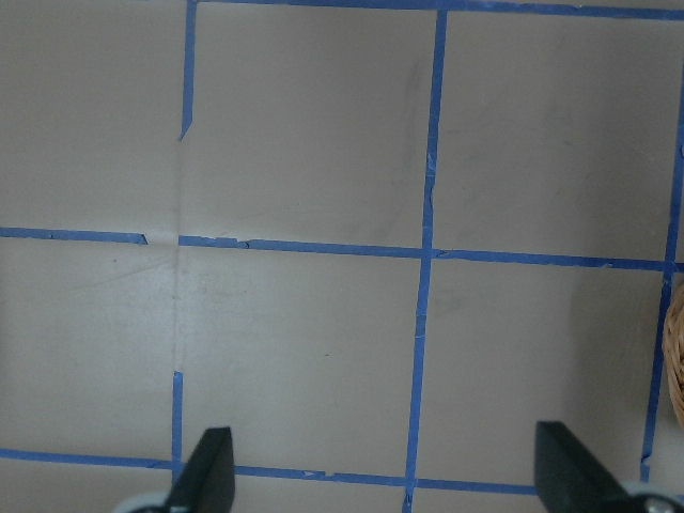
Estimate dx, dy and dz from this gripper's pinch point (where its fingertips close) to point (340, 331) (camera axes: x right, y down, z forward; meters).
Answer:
(-0.016, 0.018, 0.342)

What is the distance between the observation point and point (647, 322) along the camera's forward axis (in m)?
0.490

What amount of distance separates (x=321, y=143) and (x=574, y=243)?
0.266 m

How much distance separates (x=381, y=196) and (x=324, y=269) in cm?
9.2

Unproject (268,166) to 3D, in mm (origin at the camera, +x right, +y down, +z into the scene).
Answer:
(-74, -89, 490)

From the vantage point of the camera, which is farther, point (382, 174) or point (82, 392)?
point (82, 392)

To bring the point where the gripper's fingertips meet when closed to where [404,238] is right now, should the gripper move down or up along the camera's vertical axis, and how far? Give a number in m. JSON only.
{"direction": "up", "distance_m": 0.075}

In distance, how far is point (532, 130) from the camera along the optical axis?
47.8 cm

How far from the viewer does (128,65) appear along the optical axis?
0.486m

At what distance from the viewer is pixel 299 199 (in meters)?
0.492

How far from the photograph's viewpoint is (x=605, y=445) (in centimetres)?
50.2

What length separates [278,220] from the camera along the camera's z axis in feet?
1.621

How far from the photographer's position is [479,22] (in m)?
0.471

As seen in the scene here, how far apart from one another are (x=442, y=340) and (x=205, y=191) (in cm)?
27.9

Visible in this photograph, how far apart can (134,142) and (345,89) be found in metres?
0.216

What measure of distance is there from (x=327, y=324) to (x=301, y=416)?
0.328 feet

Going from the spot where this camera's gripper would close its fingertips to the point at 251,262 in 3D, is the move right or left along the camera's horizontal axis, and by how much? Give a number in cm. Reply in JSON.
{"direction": "left", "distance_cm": 10.5}

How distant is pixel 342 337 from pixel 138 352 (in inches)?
8.31

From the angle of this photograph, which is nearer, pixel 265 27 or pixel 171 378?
pixel 265 27

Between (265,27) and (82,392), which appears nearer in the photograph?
(265,27)

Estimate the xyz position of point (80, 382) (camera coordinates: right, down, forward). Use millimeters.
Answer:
(-275, 131, 517)

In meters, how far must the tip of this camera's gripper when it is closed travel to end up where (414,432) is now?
0.374

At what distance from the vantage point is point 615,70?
47.0cm

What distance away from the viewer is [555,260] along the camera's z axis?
0.488 meters

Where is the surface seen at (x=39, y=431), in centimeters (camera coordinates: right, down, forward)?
(-32.3, 18.5, 52.4)
